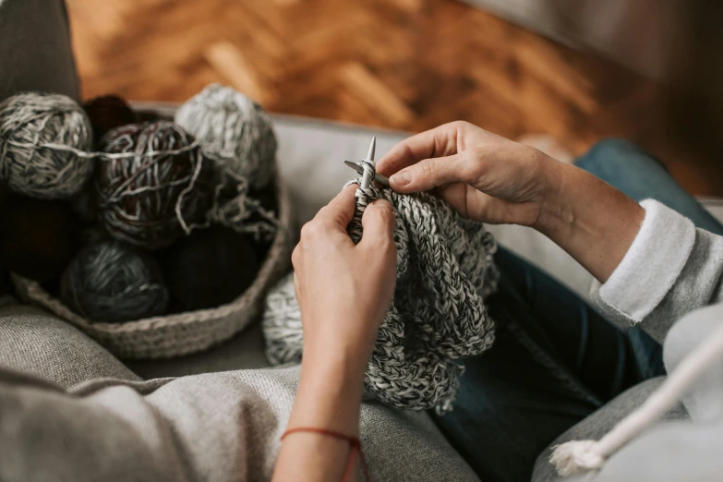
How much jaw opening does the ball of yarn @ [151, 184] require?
11.3cm
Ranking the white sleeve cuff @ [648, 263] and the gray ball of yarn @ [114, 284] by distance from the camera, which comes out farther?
The gray ball of yarn
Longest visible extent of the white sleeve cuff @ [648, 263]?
9.8cm
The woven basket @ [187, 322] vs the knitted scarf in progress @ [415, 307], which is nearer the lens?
The knitted scarf in progress
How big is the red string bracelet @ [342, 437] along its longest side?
5.6cm
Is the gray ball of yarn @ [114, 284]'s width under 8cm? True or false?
False
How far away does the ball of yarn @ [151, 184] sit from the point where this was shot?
70.1cm
